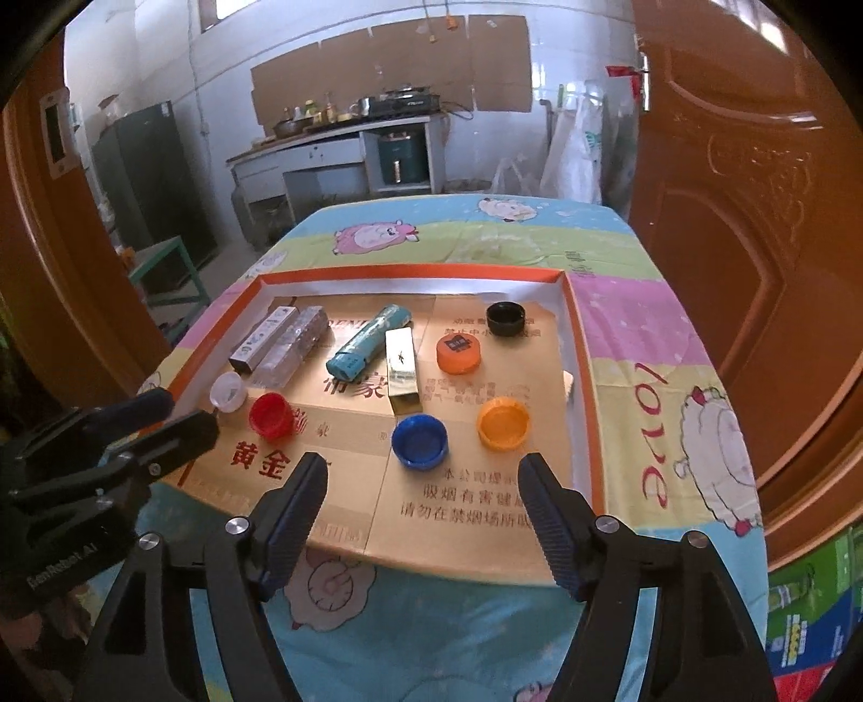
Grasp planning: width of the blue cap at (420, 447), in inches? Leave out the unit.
1.2
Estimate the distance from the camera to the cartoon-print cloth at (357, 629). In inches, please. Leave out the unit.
4.7
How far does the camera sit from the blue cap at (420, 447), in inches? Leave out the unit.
7.0
